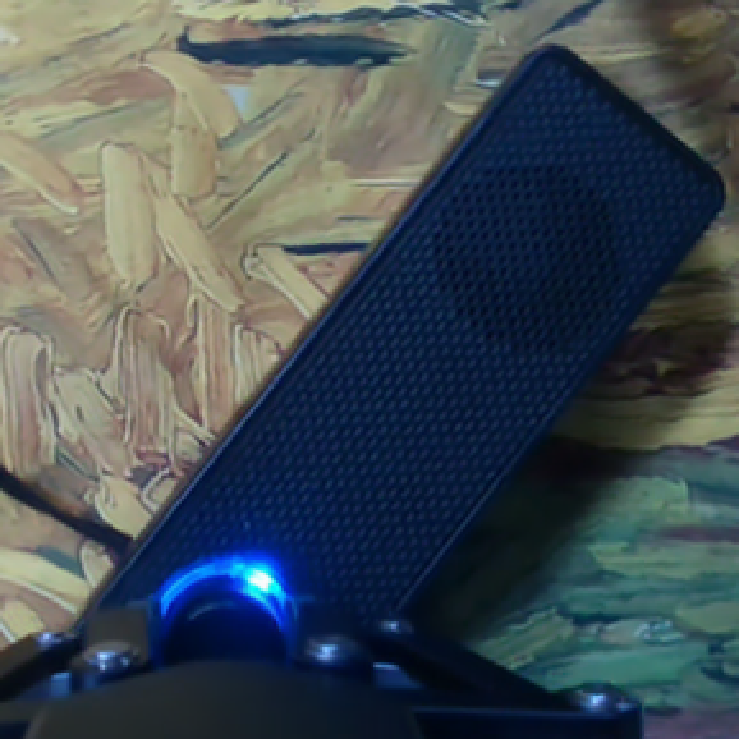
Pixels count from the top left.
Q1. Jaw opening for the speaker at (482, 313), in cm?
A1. 5.6 cm, roughly.

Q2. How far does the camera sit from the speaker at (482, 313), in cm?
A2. I'd say 26.6 cm.

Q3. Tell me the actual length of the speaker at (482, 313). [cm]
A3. I'd put the speaker at (482, 313) at 13.5 cm.

